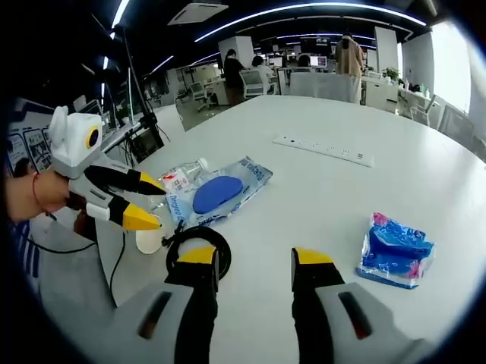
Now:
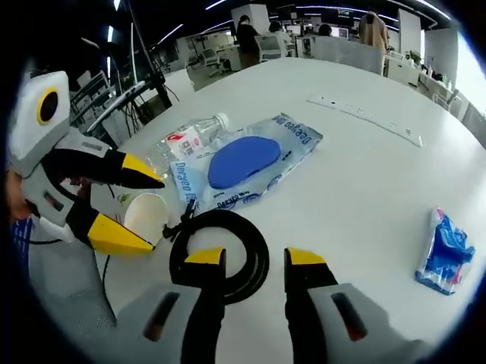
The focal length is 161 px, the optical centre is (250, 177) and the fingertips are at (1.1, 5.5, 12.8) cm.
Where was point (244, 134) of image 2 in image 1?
[218, 174]
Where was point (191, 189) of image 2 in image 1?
[181, 214]
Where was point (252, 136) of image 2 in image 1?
[224, 176]
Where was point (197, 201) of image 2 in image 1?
[185, 221]
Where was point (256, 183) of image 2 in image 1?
[224, 208]
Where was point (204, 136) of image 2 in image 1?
[190, 176]
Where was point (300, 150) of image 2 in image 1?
[255, 185]
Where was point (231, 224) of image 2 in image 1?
[208, 236]
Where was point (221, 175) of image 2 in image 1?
[201, 204]
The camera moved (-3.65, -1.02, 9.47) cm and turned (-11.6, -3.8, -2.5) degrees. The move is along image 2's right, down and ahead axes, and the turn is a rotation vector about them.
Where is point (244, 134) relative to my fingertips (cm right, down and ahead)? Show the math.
In image 1: (218, 174)
Lens distortion: small
Corrected for the turn = (218, 174) rotated by (11.6, 3.8, 2.5) degrees = (229, 140)
Disparity in x = 229 - 244 = -15 px
Pixels from centre = 229 - 250 = -21 px
Depth = (focal length * move right - pixels from centre * move ahead) / disparity = (161 * (-3.65) - (-21) * 9.47) / (-15) = (-587.65 - (-198.87)) / (-15) = -388.78 / (-15) = 25.9 cm
Right of the camera ≈ -1.1 cm
Down from the camera ≈ -7.0 cm
From the fingertips = (right, down, depth) - fingertips = (-1.1, -7.0, 25.9) - (1.1, 5.5, 12.8) = (-2.2, -12.5, 13.1) cm
Would the fingertips close on that exact spot? no
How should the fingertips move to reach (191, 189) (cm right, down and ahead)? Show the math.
In image 1: (181, 214)
Lens distortion: too large to triangulate
Estimated depth ≈ 20.9 cm
Right of the camera ≈ -8.1 cm
Down from the camera ≈ 1.8 cm
From the fingertips = (right, down, depth) - fingertips = (-8.1, 1.8, 20.9) - (1.1, 5.5, 12.8) = (-9.2, -3.7, 8.1) cm
Would the fingertips close on that exact spot? no
